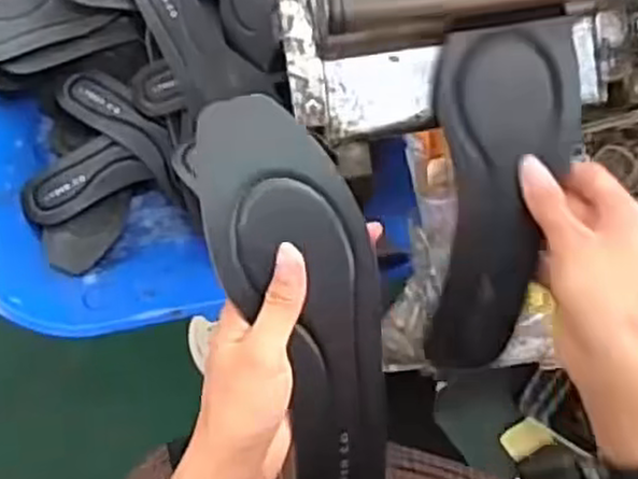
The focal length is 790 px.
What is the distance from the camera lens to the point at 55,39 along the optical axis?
824mm

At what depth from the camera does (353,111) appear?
18.60 inches

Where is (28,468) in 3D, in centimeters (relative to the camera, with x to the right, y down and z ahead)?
(-58.9, 46.6, 156.0)

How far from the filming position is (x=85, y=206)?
845 millimetres

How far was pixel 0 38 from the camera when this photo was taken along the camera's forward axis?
783mm

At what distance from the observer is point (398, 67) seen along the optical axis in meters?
0.475

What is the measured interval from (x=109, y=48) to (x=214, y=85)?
0.205 m

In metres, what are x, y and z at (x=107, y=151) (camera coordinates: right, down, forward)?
(-0.229, -0.092, 0.856)

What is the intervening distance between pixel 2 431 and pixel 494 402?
978 millimetres

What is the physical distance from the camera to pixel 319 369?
41.3cm

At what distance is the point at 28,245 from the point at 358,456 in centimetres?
50.3

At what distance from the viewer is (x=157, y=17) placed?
0.799 m

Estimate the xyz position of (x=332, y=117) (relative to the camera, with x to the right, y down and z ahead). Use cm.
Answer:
(0.7, -6.9, 47.2)

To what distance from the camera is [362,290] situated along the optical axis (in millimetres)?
419

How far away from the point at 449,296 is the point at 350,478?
12.5cm

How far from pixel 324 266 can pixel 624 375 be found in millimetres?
163

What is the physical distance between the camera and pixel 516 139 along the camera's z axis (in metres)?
0.465
